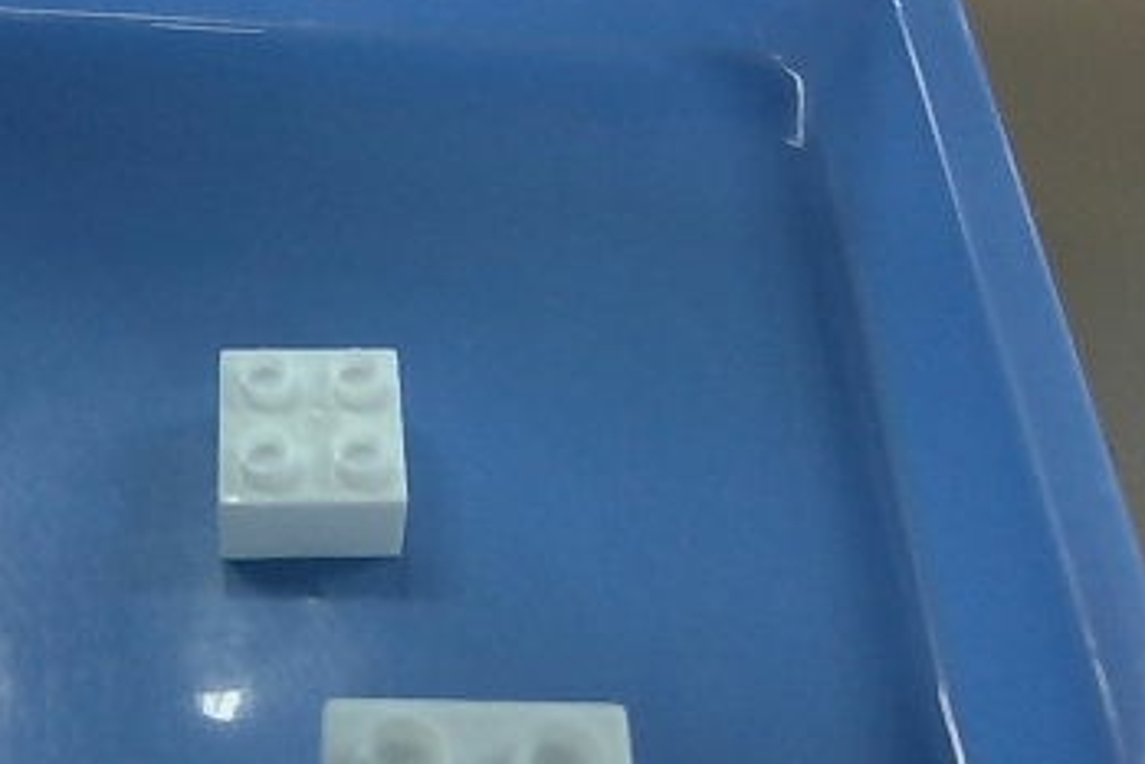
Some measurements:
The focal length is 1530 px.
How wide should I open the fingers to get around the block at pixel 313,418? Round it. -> 3 cm
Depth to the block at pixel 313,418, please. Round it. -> 26 cm
